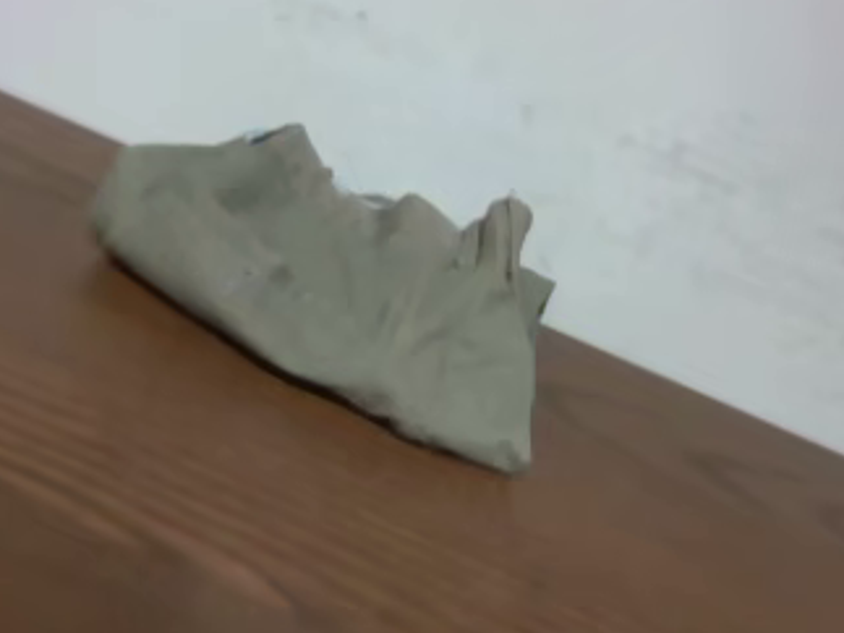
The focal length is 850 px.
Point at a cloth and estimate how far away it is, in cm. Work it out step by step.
Position in the image: (388, 302)
Edge pixels: (98, 196), (534, 343)
Size in the image = sqrt((534 - 98)^2 + (343 - 196)^2) = 460 px
Actual size ≈ 25.1 cm
Distance = focal length * actual size / size in the image = 850 * 25.1 / 460 = 46.4 cm
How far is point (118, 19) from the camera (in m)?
0.574
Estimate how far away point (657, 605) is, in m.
0.411
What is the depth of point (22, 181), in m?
0.513
